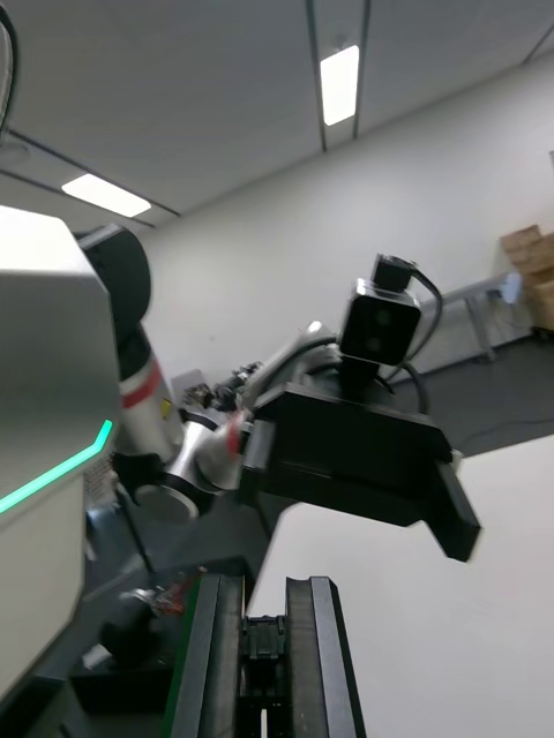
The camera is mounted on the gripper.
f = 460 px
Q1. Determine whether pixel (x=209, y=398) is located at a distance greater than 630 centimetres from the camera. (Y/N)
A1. N

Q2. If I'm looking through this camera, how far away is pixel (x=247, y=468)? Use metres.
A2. The camera is 0.20 metres from pixel (x=247, y=468).

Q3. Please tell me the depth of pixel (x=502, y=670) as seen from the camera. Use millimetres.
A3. About 533 millimetres from the camera.

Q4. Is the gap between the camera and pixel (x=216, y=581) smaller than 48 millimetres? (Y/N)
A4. N

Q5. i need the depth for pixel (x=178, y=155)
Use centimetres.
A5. Its depth is about 373 centimetres.

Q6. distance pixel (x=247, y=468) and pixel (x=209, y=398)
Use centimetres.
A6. Somewhere around 336 centimetres.

